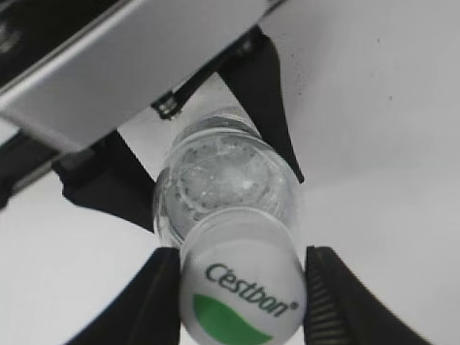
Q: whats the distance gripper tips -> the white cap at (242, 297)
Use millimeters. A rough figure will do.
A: 12 mm
